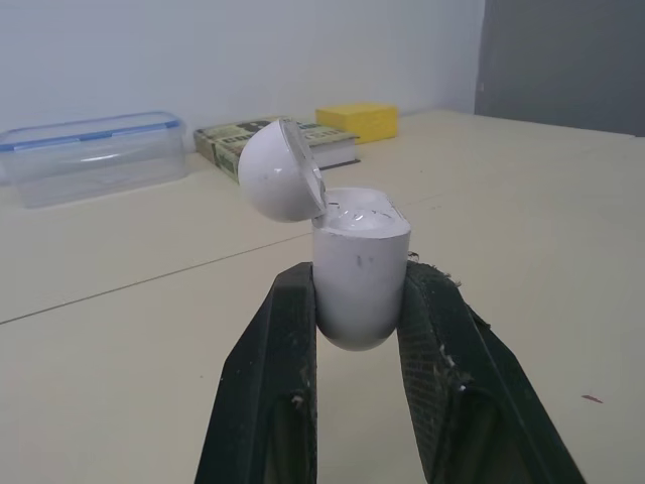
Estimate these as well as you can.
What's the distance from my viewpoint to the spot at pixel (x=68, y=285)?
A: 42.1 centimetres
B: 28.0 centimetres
B: 28.0 centimetres
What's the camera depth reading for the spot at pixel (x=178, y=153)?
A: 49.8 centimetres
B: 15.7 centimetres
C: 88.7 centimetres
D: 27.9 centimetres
A: 49.8 centimetres
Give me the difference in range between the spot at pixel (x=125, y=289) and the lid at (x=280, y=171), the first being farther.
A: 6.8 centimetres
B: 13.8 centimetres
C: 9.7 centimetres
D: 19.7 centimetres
D: 19.7 centimetres
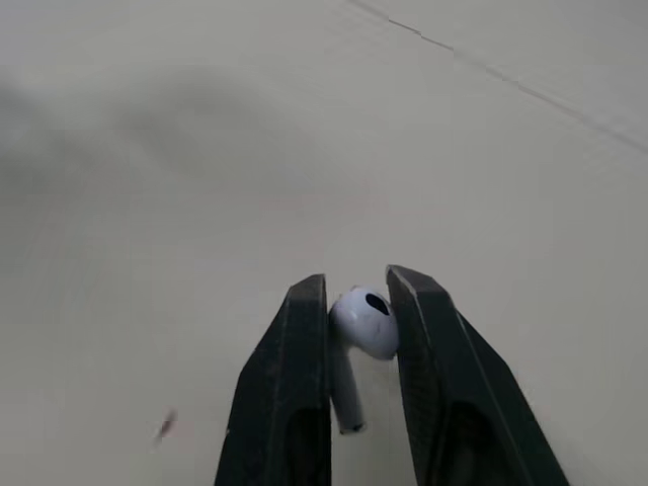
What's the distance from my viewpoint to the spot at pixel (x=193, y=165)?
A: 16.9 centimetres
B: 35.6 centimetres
A: 16.9 centimetres
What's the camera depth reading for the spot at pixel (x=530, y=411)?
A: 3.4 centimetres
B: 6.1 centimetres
B: 6.1 centimetres
